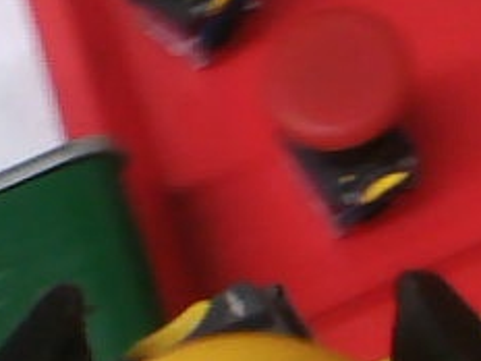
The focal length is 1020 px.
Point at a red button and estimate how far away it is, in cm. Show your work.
Location: (336, 86)
Edge pixels: (338, 9), (338, 148)
Span in pixels = 148 - 9 = 139 px
Physical span ≈ 3.7 cm
Distance = focal length * physical span / span in pixels = 1020 * 3.7 / 139 = 27.2 cm
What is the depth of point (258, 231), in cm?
31.8
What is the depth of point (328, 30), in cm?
26.1
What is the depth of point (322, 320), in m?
0.29
